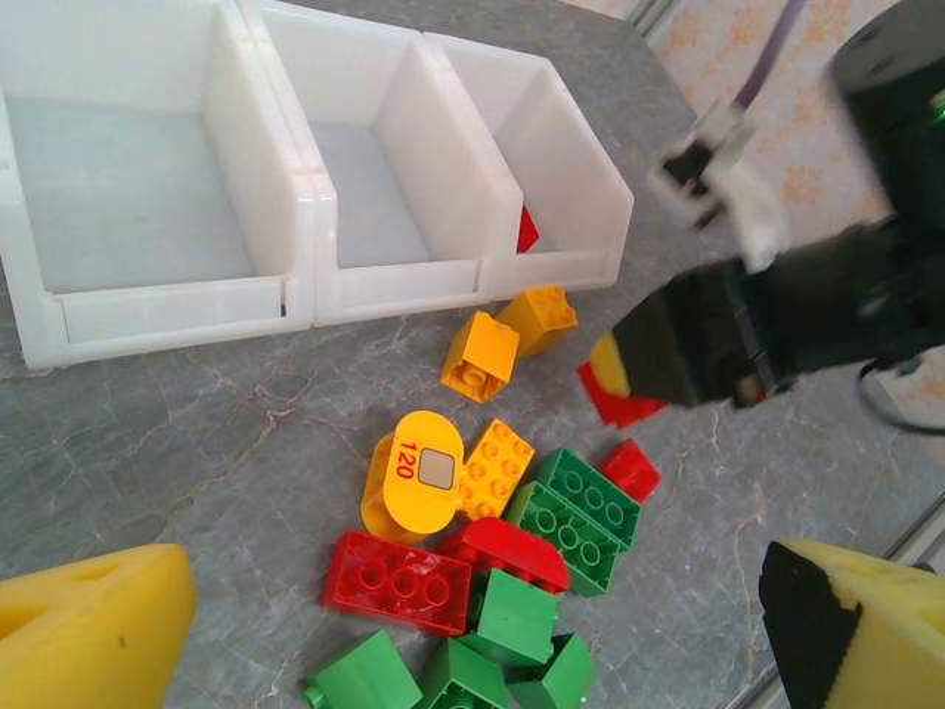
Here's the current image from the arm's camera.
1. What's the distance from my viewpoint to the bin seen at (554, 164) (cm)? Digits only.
44
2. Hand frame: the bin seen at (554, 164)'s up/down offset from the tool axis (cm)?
1 up
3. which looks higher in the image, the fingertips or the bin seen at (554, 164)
the bin seen at (554, 164)
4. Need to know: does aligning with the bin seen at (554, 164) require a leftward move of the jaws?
no
